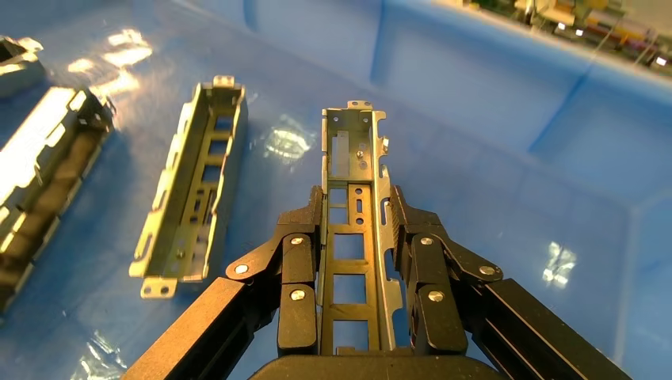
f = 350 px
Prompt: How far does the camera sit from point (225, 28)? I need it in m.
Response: 0.293 m

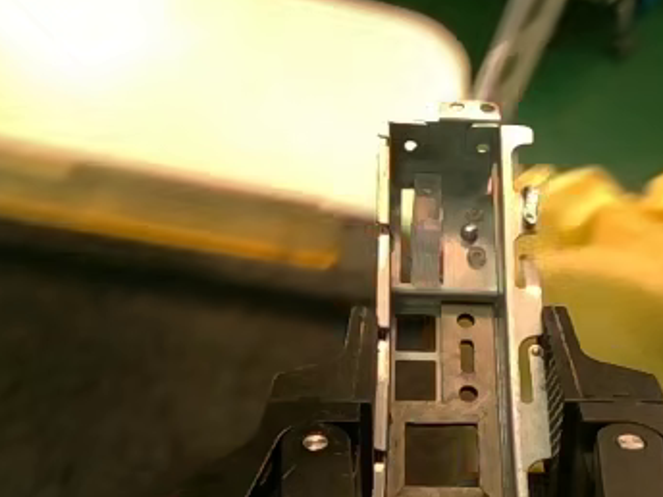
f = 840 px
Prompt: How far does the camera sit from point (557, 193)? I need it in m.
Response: 0.632 m

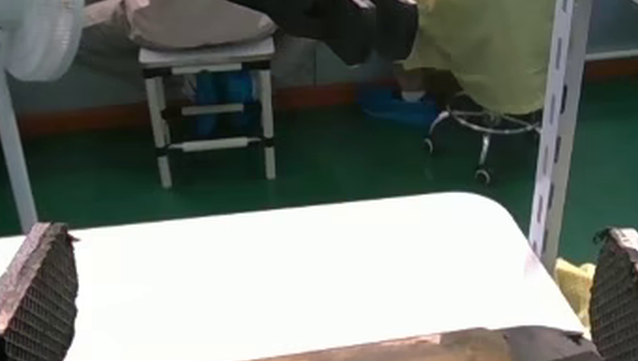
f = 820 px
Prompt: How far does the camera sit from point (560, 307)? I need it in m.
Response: 0.682 m

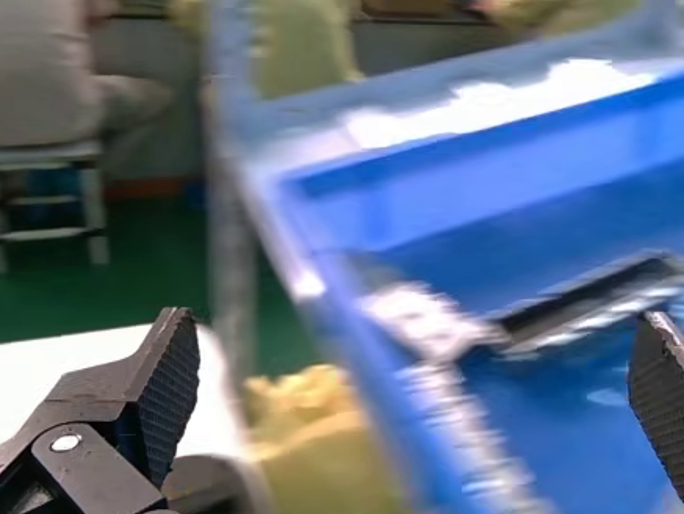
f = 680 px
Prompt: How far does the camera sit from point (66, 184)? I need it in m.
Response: 2.374 m

